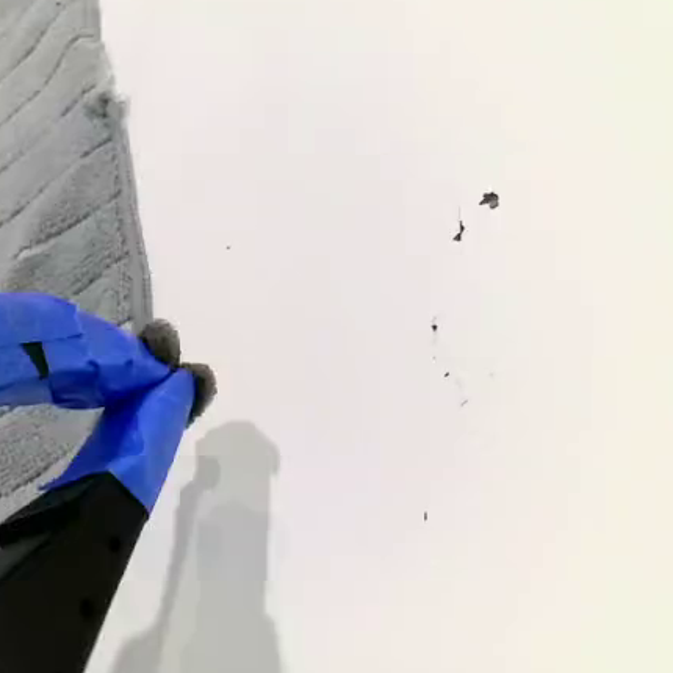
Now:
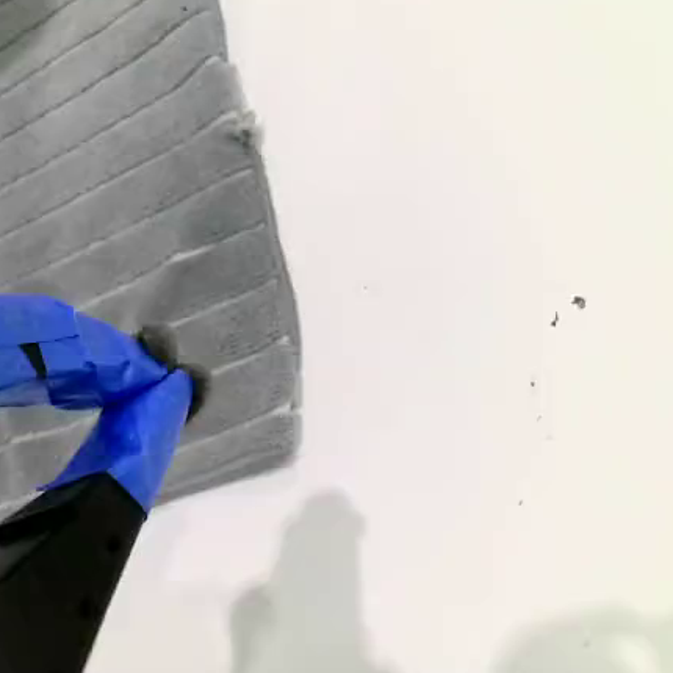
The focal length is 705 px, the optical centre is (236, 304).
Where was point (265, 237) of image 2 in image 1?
[117, 210]
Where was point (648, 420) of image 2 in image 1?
[604, 342]
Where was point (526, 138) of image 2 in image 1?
[407, 24]
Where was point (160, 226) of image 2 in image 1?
[14, 227]
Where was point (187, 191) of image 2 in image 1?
[44, 183]
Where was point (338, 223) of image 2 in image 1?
[198, 176]
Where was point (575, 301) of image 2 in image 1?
[485, 200]
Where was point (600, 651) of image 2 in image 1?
out of view
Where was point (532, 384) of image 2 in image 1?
[433, 323]
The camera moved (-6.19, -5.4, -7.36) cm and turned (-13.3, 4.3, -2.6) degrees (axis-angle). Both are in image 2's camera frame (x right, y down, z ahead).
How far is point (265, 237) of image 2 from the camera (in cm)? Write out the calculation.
Same point in image 1: (117, 210)
Lens distortion: small
With the camera's turn undone = (117, 210) rotated by (13.3, -4.3, 2.6) degrees = (61, 25)
Shift in y = 25 - 237 = -212 px
Pixels from centre = 25 - 304 = -279 px
Depth = (focal length × move down - pixels from centre × move ahead) / shift = (705 × (-5.4) - (-279) × (-7.36)) / (-212) = (-3807 - 2053.44) / (-212) = -5860.44 / (-212) = 27.6 cm
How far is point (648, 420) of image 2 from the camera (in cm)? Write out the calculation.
Same point in image 1: (604, 342)
Lens distortion: small
With the camera's turn undone = (604, 342) rotated by (13.3, -4.3, 2.6) degrees = (544, 194)
Shift in y = 194 - 420 = -226 px
Pixels from centre = 194 - 304 = -110 px
Depth = (focal length × move down - pixels from centre × move ahead) / shift = (705 × (-5.4) - (-110) × (-7.36)) / (-226) = (-3807 - 809.6) / (-226) = -4616.6 / (-226) = 20.4 cm
